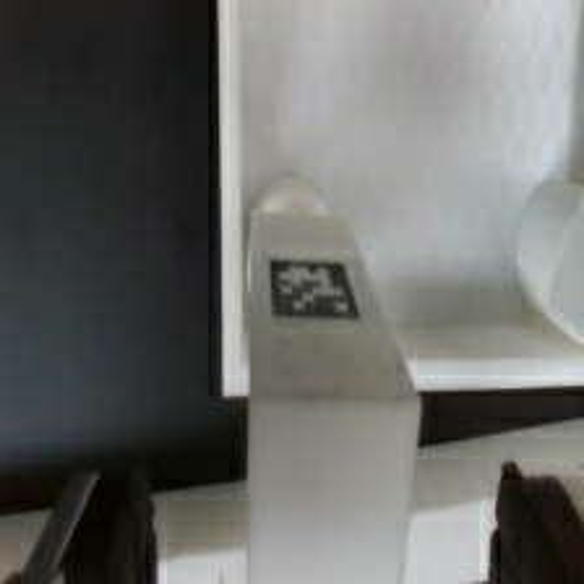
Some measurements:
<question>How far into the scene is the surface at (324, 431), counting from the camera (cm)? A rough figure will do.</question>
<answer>about 7 centimeters</answer>
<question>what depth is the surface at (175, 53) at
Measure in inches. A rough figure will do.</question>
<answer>about 6 inches</answer>
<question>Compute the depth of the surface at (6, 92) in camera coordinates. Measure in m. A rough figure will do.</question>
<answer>about 0.15 meters</answer>
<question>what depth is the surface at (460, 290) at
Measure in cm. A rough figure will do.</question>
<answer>about 18 centimeters</answer>
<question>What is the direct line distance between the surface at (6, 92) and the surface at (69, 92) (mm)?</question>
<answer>about 23 millimeters</answer>
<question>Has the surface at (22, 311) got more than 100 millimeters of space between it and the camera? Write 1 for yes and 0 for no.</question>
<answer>1</answer>
